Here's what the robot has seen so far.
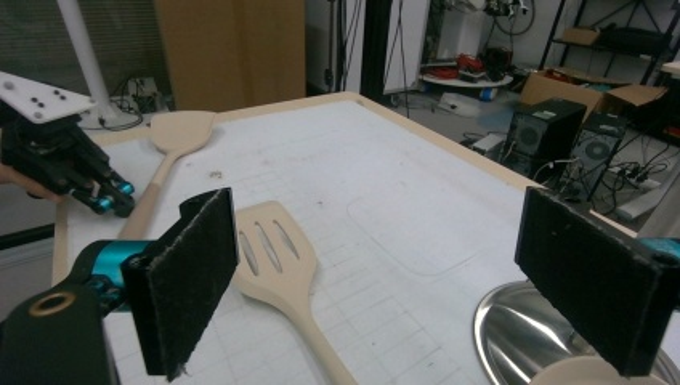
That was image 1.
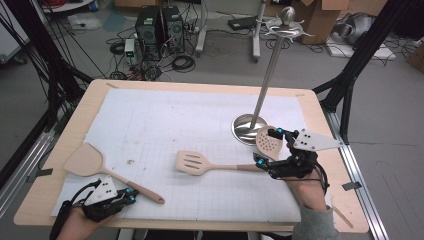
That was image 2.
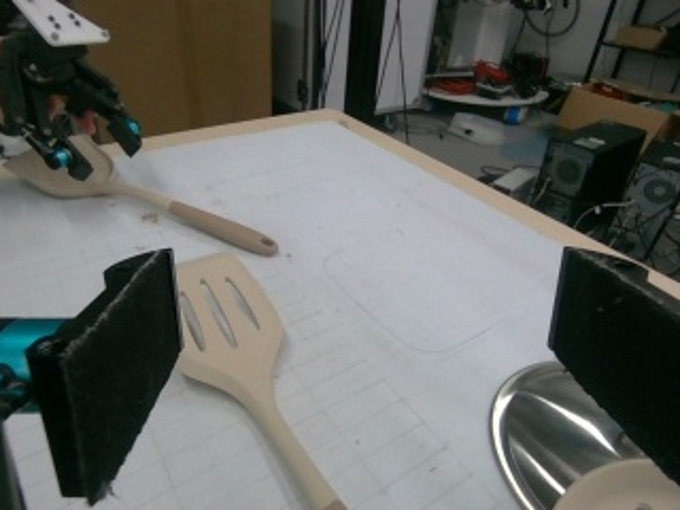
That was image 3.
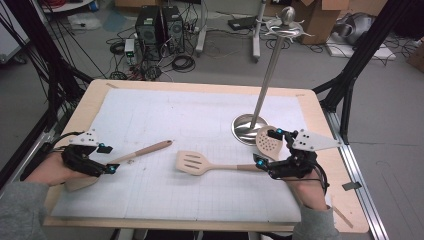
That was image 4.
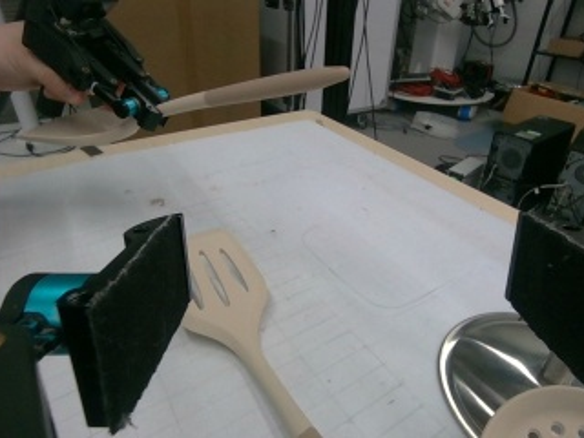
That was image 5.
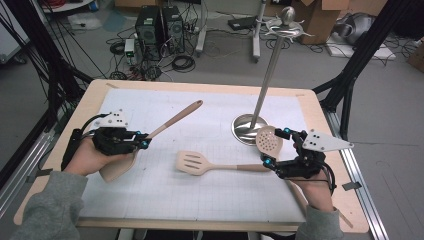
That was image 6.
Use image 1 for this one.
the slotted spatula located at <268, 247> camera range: 0.316 m
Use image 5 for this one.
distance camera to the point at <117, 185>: 0.531 m
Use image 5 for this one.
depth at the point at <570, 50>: 2.490 m
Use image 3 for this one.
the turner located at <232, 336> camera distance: 0.302 m
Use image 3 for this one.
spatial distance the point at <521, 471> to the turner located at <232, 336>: 0.188 m
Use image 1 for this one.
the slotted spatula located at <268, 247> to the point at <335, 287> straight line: 0.071 m
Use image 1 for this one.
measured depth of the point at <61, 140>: 0.359 m
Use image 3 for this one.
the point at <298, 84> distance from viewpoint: 2.231 m
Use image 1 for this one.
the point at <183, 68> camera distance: 1.747 m
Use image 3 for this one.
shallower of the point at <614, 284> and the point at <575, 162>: the point at <614, 284>
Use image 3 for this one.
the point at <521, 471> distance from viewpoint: 0.260 m
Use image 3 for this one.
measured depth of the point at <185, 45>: 1.755 m
